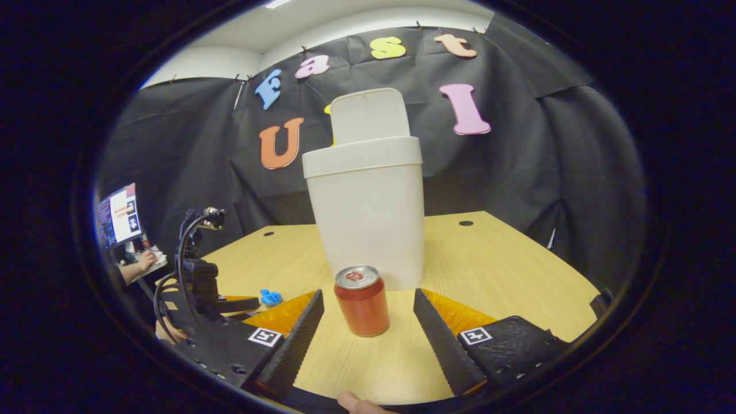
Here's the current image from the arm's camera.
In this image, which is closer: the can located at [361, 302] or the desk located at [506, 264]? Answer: The can is the nearer one.
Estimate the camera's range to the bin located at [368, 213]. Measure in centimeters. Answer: Approximately 27.8 cm.
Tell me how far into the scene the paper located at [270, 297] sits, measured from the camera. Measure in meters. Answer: It's about 0.273 m away.
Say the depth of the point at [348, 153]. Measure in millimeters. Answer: The camera is 255 mm from the point at [348, 153].
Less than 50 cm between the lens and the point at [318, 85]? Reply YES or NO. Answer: NO
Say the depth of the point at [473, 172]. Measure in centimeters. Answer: Estimated at 65.2 cm.
